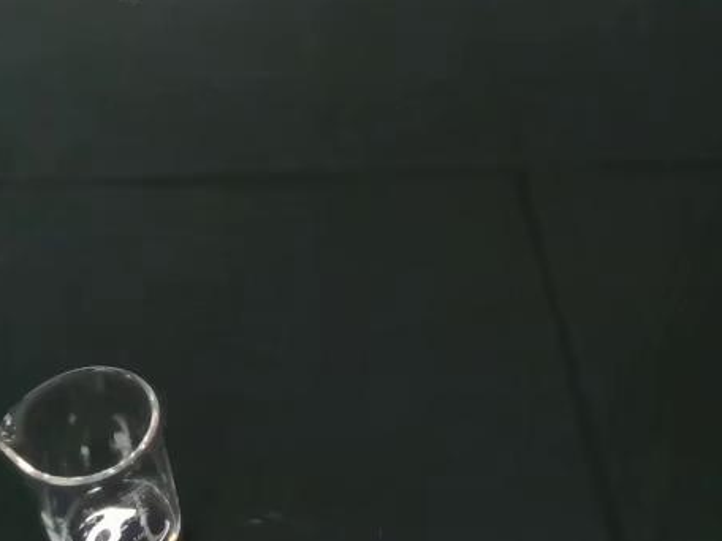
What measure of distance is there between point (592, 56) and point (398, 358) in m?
0.401

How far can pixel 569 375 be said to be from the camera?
594mm

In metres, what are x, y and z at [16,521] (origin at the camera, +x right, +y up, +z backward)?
(-0.183, -0.134, -0.530)

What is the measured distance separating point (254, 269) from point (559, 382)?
220 millimetres

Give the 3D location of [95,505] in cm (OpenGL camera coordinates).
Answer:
(-12.1, -10.8, -45.3)

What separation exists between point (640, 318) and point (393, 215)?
0.190 meters

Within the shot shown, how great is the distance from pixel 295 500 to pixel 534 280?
0.228 metres

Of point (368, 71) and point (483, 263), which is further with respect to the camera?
point (368, 71)

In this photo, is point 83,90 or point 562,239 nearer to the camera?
point 562,239

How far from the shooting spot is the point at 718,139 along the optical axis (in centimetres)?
76.7

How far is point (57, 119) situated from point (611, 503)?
1.732ft

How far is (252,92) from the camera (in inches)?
32.38

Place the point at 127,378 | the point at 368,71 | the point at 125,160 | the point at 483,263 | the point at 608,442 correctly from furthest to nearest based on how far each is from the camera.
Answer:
the point at 368,71 > the point at 125,160 > the point at 483,263 > the point at 608,442 > the point at 127,378

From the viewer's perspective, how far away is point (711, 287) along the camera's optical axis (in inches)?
25.47

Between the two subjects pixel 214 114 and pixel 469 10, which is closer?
pixel 214 114

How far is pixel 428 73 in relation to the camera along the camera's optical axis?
0.841 meters

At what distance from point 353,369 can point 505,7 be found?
18.70 inches

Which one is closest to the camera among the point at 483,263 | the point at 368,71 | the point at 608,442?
the point at 608,442

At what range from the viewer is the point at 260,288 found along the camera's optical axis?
0.652 meters

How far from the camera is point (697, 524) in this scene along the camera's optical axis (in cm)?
51.9

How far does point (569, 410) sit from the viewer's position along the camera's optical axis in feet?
1.886

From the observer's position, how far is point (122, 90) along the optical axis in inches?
32.44

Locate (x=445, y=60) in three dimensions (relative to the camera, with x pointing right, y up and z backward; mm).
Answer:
(75, 187, -856)
